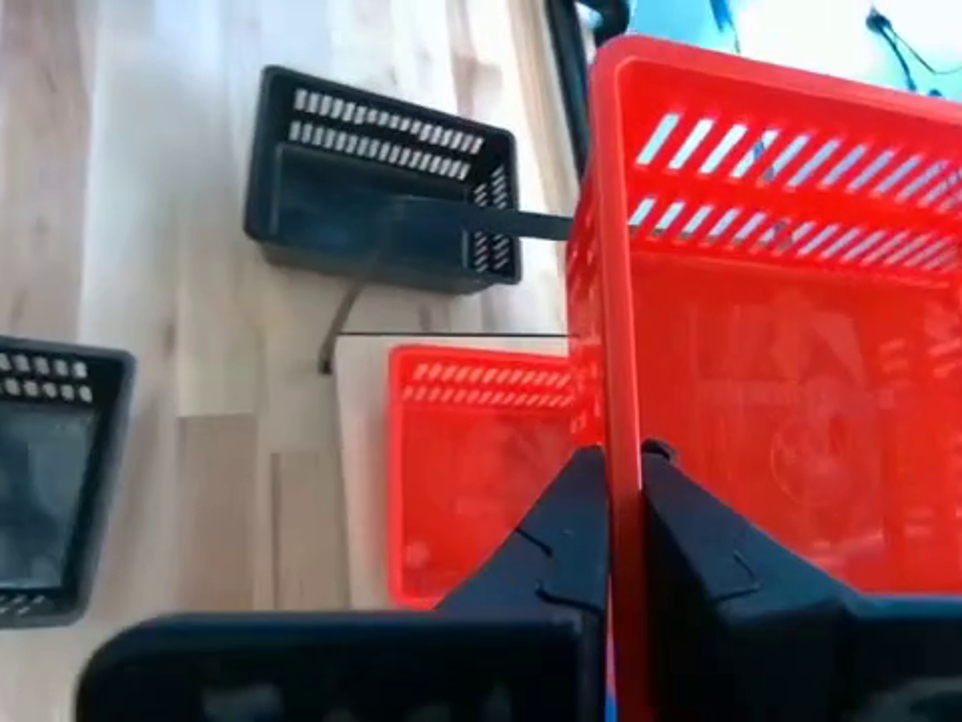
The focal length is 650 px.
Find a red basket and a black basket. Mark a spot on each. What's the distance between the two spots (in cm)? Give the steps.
Red basket: pixel (482, 402), depth ≈ 36.5 cm
Black basket: pixel (13, 404), depth ≈ 29.9 cm
Difference in the image plane ≈ 21.2 cm
Depth difference = 36.5 − 29.9 = 6.6 cm
Total distance = √(difference in the image plane² + depth difference²) = √(21.2² + 6.6²) = 22.2 cm
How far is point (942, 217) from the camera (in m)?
0.18
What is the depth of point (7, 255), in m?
0.32
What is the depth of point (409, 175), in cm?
43.4
